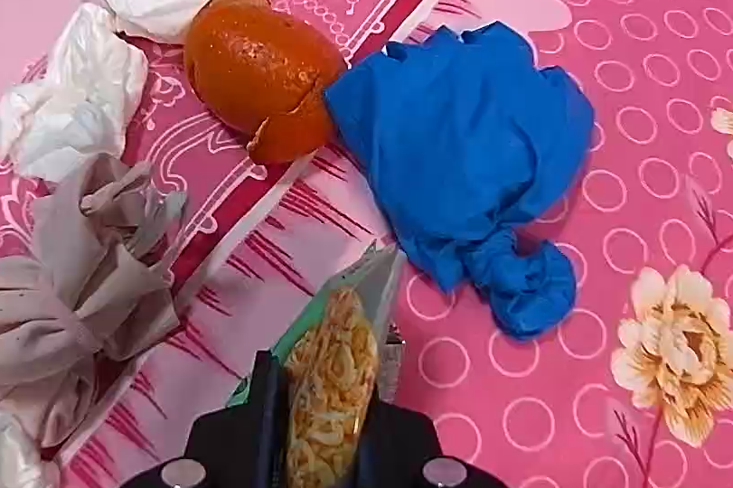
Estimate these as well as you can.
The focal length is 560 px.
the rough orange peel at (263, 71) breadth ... 4.2 centimetres
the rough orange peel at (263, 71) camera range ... 16.3 centimetres
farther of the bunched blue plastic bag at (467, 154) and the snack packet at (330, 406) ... the bunched blue plastic bag
